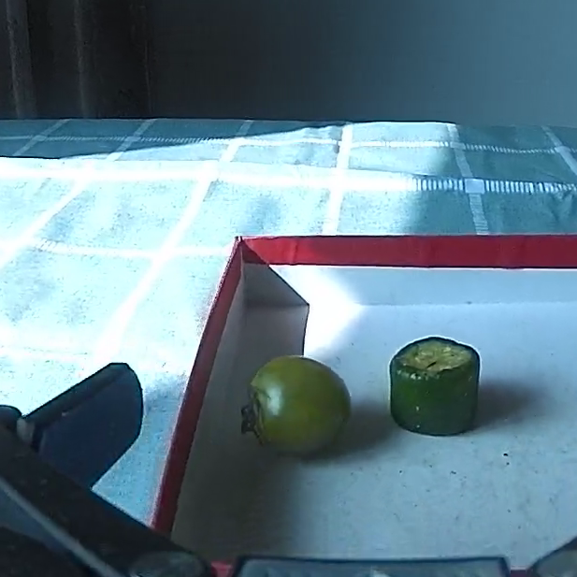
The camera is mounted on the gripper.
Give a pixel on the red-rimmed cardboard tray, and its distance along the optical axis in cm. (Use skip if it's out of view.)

(513, 251), 33.3 cm

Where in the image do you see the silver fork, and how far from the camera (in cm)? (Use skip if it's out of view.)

skip

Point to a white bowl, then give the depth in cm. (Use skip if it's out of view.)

skip

